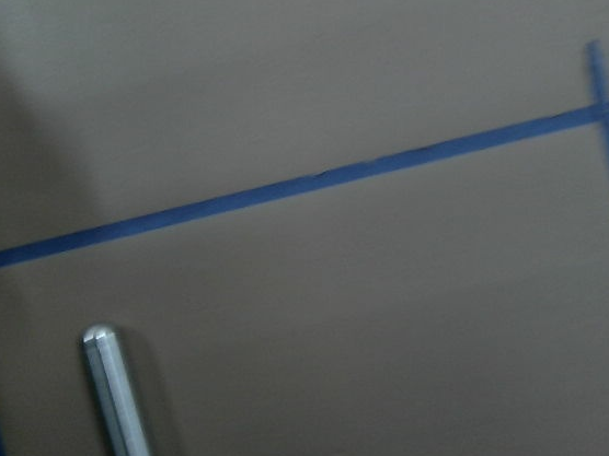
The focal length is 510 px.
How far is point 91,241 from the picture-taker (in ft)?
1.011

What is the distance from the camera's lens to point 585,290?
28.3 cm

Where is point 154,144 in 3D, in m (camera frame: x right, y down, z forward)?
(-0.088, -0.049, 0.305)

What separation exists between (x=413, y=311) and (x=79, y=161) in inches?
8.50

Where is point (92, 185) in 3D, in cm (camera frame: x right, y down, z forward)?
(-12.6, -2.5, 30.8)

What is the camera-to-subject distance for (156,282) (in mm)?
304

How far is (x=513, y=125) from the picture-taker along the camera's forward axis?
28.6 centimetres

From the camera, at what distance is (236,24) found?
30.0 cm

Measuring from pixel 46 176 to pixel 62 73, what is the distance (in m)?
0.062

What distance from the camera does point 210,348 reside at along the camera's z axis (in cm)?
30.1

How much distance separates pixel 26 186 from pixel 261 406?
19.2cm

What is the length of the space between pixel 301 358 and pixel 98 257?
0.135 metres

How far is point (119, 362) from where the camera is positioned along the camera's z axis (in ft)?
0.953

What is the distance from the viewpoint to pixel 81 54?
0.308 metres

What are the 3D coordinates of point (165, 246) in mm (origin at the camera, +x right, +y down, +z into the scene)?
(-82, 11, 304)

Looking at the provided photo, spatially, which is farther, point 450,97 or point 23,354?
point 23,354

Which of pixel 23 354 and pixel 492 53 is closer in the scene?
pixel 492 53

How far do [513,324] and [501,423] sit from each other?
5.8 centimetres

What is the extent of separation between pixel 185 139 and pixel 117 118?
0.043 m

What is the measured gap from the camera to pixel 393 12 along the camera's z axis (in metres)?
0.292
